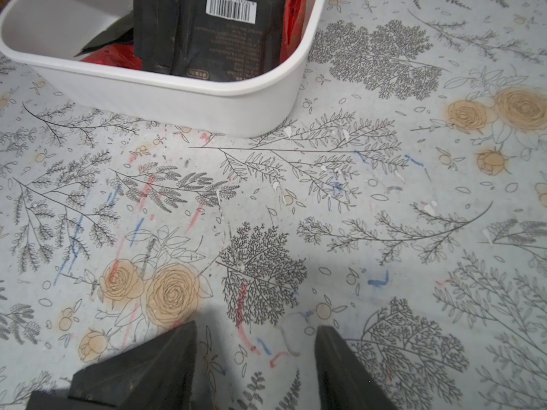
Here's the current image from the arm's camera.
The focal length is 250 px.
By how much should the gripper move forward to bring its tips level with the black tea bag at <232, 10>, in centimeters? 15.5cm
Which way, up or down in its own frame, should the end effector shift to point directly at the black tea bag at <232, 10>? up
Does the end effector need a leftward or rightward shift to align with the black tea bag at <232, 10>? left
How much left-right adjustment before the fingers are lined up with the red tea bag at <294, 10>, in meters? right 0.027m
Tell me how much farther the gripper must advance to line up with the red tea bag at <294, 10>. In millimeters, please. 158mm
